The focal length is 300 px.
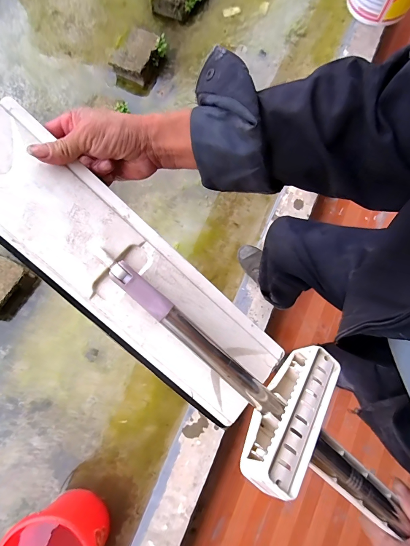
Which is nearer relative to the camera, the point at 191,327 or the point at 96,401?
the point at 191,327

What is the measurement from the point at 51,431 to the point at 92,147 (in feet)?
4.194

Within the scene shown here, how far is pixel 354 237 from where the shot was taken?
0.565m

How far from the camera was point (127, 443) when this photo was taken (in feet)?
3.954

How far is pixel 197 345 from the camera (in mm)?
317

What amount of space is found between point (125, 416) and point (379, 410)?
104.3 cm

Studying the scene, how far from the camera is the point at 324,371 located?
0.328 metres

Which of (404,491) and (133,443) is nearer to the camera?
(404,491)

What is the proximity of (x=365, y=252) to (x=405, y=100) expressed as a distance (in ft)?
1.168

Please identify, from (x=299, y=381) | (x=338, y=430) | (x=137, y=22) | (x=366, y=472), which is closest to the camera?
(x=299, y=381)

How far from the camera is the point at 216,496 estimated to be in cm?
115.8

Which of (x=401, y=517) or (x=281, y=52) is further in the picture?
(x=281, y=52)

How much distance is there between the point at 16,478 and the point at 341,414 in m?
1.269

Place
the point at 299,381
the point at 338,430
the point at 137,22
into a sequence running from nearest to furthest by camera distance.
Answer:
1. the point at 299,381
2. the point at 338,430
3. the point at 137,22

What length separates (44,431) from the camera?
1.207 m

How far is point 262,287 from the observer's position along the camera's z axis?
102.0 centimetres

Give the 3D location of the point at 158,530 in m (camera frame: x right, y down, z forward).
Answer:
(-0.145, 0.806, 0.949)

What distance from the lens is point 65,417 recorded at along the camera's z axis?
1.214 metres

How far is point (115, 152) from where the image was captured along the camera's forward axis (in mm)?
314

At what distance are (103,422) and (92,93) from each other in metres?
1.541

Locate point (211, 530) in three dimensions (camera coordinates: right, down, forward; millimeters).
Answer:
(24, 953, 1120)

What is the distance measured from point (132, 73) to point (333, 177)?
1.513 metres

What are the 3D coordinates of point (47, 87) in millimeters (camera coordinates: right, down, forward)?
(-786, -927, 1513)
